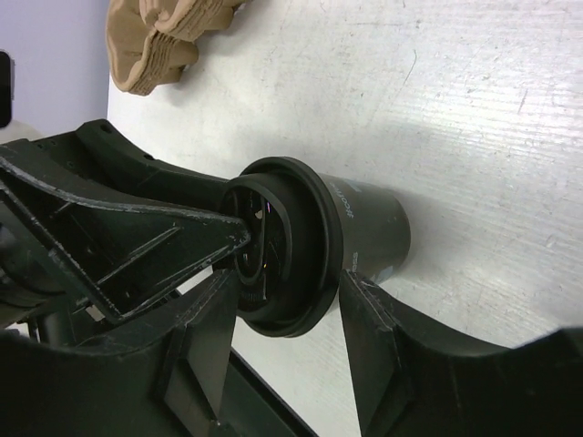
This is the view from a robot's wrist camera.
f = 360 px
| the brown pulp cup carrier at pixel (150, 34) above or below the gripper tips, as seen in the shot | above |
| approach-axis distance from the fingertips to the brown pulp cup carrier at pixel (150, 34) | 26.4 cm |
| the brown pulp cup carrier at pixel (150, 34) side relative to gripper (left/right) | left |
